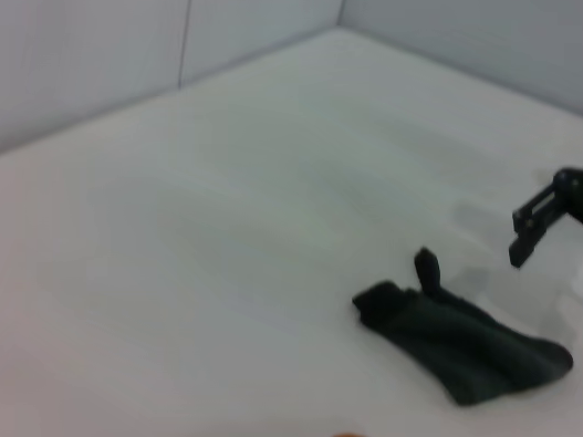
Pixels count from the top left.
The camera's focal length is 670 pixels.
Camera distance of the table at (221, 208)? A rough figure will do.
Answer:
I'd estimate 54 cm.
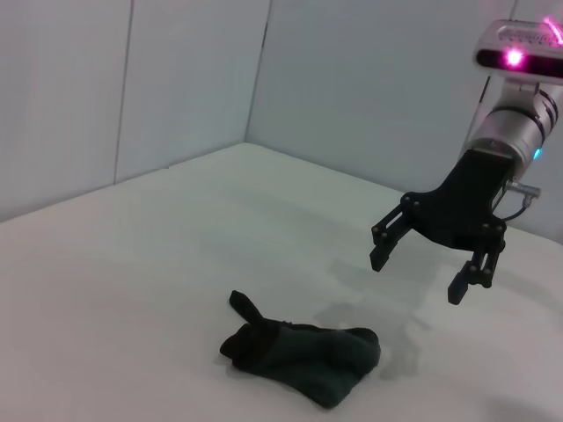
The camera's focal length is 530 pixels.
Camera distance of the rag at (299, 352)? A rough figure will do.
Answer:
I'd estimate 43 cm.
